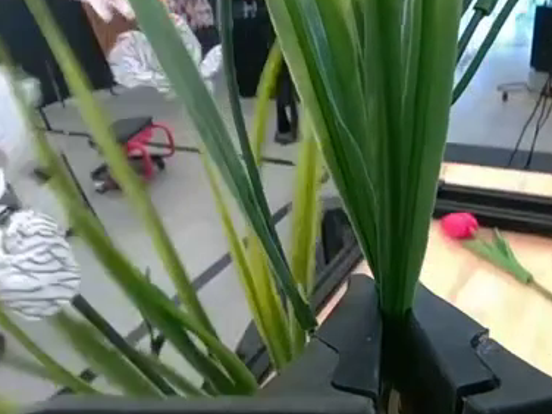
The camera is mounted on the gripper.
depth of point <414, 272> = 9.1 cm
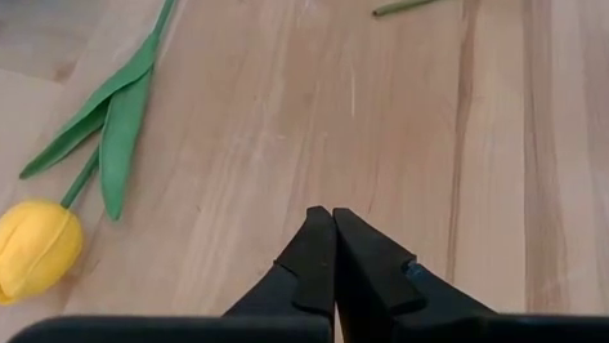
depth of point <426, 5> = 30.1 cm
